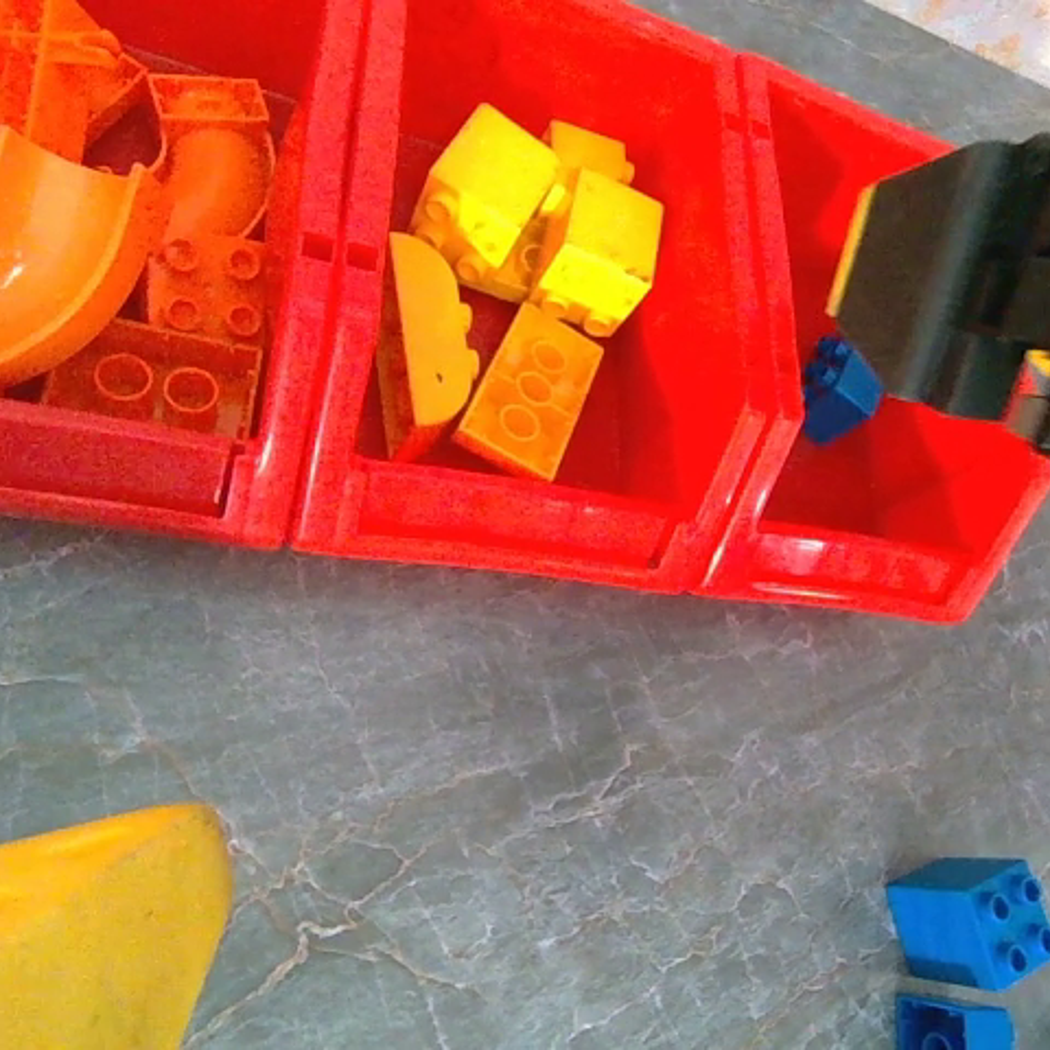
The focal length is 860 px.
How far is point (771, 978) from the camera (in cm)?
27.6
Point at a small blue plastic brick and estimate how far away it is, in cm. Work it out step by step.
Location: (972, 917)
Edge pixels: (901, 947), (1041, 902)
Apparent size = √((1041 - 901)² + (947 - 902)²) = 147 px
Real size ≈ 5.0 cm
Distance from the camera = focal length · real size / apparent size = 860 · 5.0 / 147 = 29.3 cm
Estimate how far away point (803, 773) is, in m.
0.31
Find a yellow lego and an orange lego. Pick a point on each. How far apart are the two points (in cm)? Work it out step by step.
Yellow lego: at (523, 414), depth ≈ 26.7 cm
Orange lego: at (208, 283), depth ≈ 24.0 cm
Gap in the image plane ≈ 9.2 cm
Depth gap = 26.7 - 24.0 = 2.7 cm
Straight-line distance = √(gap in the image plane² + depth gap²) = √(9.2² + 2.7²) = 9.6 cm
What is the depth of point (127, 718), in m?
0.22
